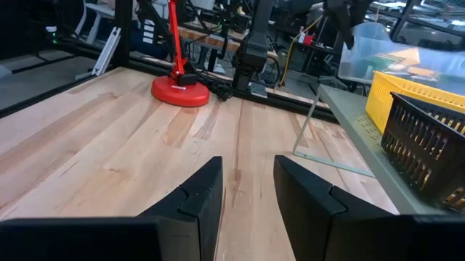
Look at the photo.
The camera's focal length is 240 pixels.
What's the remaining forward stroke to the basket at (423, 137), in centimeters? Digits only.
6
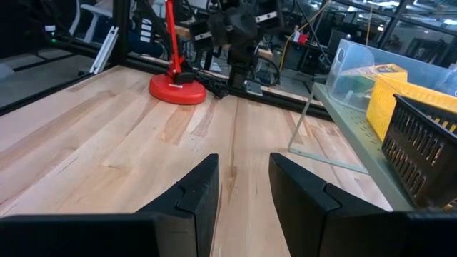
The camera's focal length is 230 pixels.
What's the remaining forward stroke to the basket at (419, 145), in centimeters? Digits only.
6
